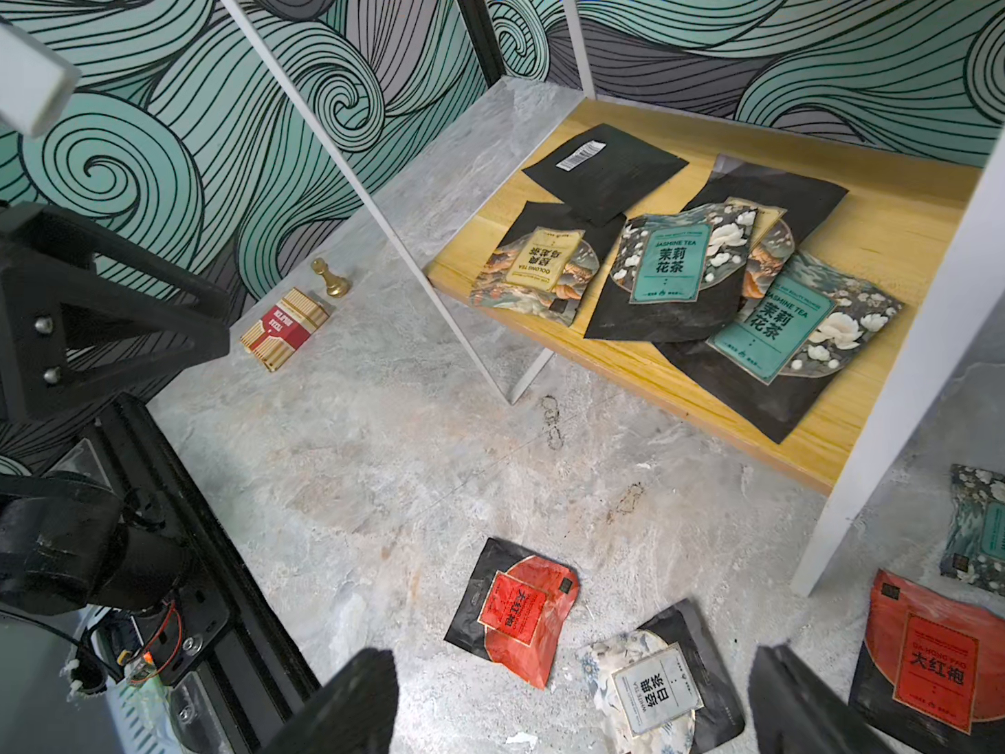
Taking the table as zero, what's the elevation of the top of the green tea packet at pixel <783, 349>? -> 172 millimetres.
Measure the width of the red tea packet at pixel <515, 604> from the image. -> 80 millimetres.
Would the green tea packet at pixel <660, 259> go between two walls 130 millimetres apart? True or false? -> True.
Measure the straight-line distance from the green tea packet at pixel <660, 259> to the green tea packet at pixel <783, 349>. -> 80 millimetres.
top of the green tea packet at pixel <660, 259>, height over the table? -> 179 millimetres.
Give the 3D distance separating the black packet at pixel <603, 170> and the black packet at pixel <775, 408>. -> 191 millimetres.
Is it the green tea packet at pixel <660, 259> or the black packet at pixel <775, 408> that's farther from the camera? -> The green tea packet.
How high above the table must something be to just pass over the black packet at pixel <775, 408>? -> 172 millimetres.
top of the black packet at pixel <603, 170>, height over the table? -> 168 millimetres.
